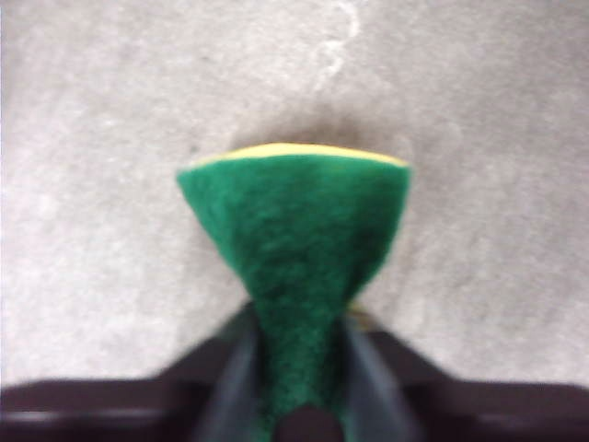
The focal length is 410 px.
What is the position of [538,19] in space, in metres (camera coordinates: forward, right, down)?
(0.128, 0.073, -0.062)

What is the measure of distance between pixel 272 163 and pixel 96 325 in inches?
3.46

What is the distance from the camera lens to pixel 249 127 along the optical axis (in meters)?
0.136

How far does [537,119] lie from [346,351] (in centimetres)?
9.4

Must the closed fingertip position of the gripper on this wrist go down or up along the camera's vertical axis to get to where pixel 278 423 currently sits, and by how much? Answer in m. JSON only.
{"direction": "down", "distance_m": 0.021}

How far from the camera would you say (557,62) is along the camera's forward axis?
0.425 feet

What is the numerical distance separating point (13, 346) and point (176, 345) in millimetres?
59

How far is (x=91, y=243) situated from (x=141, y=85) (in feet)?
0.183

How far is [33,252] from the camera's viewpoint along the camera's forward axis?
14.3cm

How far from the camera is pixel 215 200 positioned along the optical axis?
120 millimetres

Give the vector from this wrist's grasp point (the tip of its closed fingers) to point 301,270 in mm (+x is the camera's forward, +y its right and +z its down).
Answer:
(-22, 0, -12)

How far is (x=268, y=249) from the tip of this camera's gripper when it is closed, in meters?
0.029

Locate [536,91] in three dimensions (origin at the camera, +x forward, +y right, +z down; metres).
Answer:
(0.131, 0.074, -0.040)

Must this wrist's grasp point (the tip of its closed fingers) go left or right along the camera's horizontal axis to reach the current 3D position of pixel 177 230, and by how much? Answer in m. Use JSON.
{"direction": "left", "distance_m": 0.042}

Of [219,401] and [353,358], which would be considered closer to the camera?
[219,401]

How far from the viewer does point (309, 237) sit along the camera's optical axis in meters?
0.113

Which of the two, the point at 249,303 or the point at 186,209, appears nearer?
the point at 249,303

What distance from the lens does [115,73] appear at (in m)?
0.135

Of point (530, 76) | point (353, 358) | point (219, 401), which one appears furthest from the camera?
point (530, 76)

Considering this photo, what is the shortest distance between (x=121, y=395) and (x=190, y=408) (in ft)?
0.033

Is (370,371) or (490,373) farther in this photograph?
(490,373)

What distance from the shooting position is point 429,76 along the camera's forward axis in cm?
13.2

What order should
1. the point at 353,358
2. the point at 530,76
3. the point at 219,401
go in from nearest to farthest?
the point at 219,401, the point at 353,358, the point at 530,76

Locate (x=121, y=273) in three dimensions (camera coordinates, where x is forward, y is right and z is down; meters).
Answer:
(0.143, -0.062, 0.018)

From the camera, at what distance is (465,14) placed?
12.9cm

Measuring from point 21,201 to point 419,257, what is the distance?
136mm

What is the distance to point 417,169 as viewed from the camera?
0.443ft
